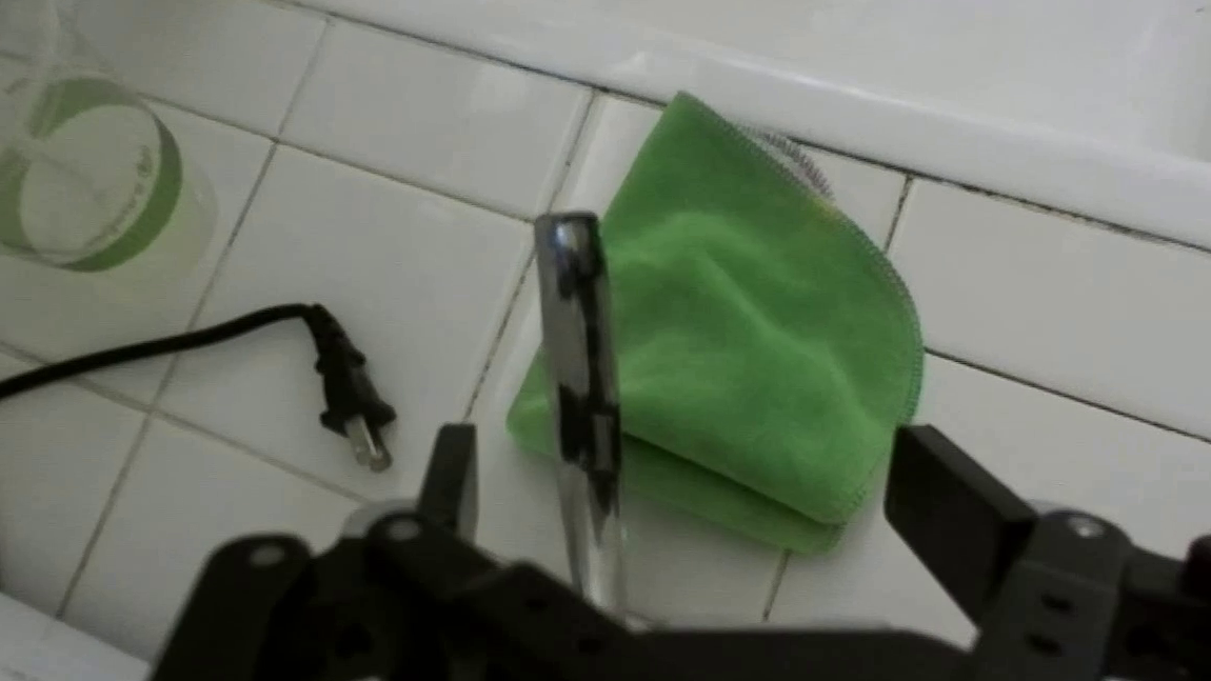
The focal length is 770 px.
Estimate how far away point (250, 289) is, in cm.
28.9
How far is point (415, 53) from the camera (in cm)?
29.8
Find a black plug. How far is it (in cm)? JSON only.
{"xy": [353, 389], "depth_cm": 25.7}
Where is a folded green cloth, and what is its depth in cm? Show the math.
Position in the image: (758, 332)
Edges: (669, 505), (822, 178)
Span in the image = sqrt((822 - 669)^2 + (505 - 178)^2) = 361 px
Actual span ≈ 12.0 cm
Distance = focal length * actual span / span in the image = 770 * 12.0 / 361 = 25.6 cm
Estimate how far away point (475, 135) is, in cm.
28.7
